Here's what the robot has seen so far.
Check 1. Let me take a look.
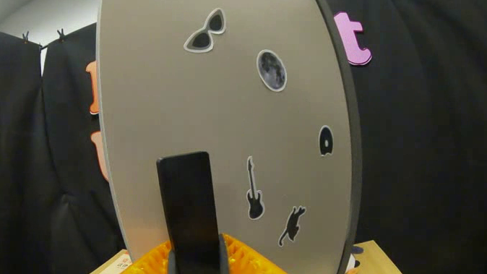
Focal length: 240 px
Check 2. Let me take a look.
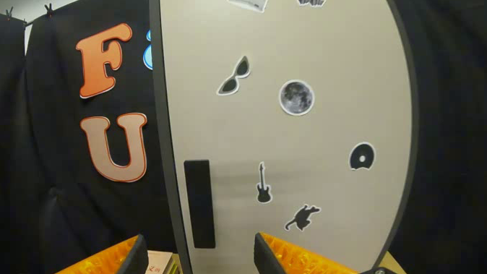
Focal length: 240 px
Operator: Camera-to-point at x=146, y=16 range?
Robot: Around 75.4 centimeters.
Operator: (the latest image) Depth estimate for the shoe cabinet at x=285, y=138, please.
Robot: Around 30.2 centimeters.
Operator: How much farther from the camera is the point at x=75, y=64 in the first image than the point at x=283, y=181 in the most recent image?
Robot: 57.4 centimeters.
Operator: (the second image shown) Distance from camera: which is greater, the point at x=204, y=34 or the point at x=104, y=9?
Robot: The point at x=104, y=9.
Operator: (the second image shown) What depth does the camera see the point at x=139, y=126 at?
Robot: Around 78.0 centimeters.
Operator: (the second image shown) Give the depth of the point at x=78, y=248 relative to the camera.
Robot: Around 75.8 centimeters.
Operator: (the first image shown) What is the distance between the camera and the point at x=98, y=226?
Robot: Around 84.6 centimeters.
